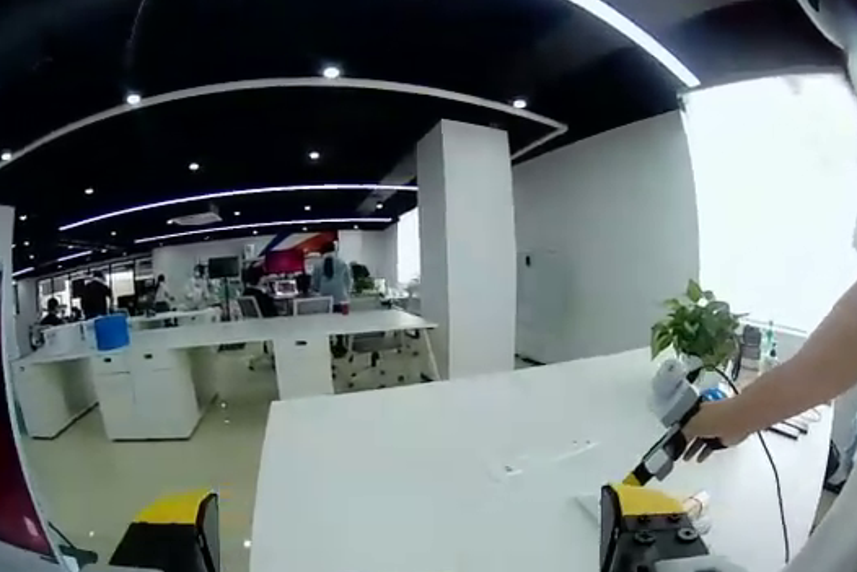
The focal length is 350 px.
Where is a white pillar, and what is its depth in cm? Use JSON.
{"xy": [466, 243], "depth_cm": 283.8}
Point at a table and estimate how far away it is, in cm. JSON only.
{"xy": [404, 465], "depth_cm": 67.6}
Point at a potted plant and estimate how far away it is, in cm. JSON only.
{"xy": [701, 325], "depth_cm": 79.4}
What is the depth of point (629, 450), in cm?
62.0
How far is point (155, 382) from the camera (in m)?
2.04
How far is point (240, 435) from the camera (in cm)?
231.7
